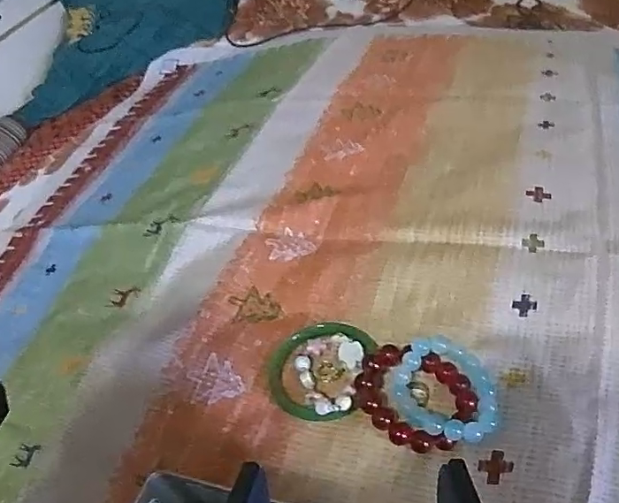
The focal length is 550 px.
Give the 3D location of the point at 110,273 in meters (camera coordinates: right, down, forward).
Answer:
(-0.186, 0.015, 0.487)

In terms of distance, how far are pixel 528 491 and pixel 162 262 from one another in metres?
0.353

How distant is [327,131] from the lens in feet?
1.832

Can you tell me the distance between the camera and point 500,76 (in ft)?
1.855

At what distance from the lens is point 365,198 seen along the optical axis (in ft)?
1.514

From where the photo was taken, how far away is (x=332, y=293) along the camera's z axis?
391 mm

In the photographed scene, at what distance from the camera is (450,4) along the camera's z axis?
2.468 ft

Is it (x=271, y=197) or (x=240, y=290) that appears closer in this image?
(x=240, y=290)

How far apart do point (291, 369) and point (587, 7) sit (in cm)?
67.5

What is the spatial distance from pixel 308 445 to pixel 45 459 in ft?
0.658

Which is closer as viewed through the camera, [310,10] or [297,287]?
[297,287]

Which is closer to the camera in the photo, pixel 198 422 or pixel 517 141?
pixel 198 422

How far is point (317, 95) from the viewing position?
0.620 metres

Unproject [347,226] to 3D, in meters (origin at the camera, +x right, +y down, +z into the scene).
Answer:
(0.030, -0.020, 0.441)

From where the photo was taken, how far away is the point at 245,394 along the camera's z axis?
1.138 feet

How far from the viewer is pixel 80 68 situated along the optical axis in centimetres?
90.8

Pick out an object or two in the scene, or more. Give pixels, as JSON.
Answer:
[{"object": "dark red bead bracelet", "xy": [404, 433]}, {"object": "light blue bead bracelet", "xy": [447, 389]}]

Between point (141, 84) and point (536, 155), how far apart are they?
671 millimetres
